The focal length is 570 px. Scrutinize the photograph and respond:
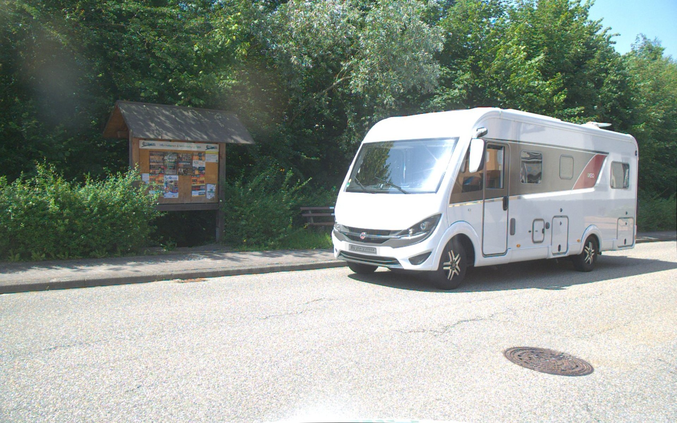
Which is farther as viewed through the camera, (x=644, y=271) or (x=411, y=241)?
(x=644, y=271)

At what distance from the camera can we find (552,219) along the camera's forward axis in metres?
10.2

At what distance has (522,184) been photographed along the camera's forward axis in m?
9.36

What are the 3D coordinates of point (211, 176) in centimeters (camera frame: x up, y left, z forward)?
(63, 275, 1181)

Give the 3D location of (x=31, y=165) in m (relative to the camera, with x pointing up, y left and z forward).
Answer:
(0.73, 5.56, 10.14)

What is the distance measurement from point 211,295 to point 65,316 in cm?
189

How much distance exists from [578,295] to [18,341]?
721 cm

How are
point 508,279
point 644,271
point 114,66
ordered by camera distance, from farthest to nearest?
point 114,66 → point 644,271 → point 508,279

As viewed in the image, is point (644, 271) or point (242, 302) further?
point (644, 271)

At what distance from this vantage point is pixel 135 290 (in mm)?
7427

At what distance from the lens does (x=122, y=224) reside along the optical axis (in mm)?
9350

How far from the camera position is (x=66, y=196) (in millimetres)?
8623

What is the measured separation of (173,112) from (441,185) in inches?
209

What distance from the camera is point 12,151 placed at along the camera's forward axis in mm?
10162

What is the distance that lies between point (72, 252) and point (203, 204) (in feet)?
10.2

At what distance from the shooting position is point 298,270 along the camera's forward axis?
9985 millimetres

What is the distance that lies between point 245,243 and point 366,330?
6.19 metres

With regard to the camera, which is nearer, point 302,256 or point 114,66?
point 302,256

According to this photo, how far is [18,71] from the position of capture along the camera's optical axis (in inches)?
407

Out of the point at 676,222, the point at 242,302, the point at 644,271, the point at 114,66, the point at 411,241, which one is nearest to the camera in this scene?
the point at 242,302

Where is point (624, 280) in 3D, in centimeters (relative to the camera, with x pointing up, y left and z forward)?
(-123, -498, 1011)

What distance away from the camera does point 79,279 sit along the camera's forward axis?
24.9 feet

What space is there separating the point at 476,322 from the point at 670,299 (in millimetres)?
4155
